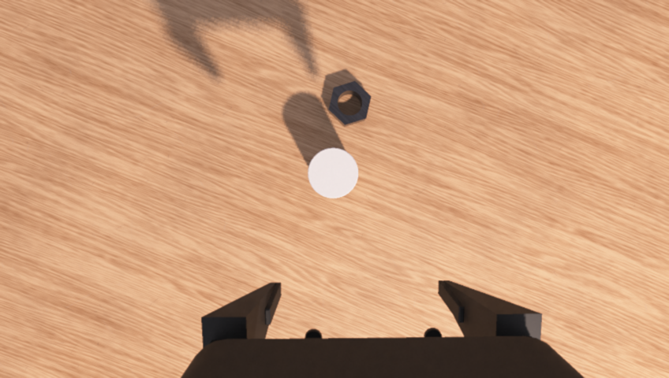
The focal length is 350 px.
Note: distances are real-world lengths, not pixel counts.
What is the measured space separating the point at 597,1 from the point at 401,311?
31.9cm

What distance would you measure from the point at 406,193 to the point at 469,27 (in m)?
0.153

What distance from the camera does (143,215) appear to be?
314 millimetres

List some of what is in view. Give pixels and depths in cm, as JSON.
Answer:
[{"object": "nut", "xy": [353, 91], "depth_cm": 29.3}, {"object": "cylinder", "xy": [333, 172], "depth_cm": 24.9}]

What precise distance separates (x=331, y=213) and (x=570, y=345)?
9.95 inches

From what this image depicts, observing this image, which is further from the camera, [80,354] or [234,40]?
[80,354]

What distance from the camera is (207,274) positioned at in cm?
31.8

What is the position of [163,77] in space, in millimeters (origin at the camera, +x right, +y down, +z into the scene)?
(-148, -97, 305)

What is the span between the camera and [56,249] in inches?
12.45

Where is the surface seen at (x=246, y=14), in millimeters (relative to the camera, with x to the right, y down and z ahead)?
(-75, -150, 301)

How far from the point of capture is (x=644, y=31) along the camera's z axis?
0.995 feet

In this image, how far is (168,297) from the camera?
0.320 metres

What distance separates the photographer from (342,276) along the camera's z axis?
0.319 m

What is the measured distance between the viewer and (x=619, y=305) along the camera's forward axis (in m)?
0.322

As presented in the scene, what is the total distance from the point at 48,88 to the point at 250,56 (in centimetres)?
17.8

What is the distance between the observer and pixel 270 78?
1.002ft
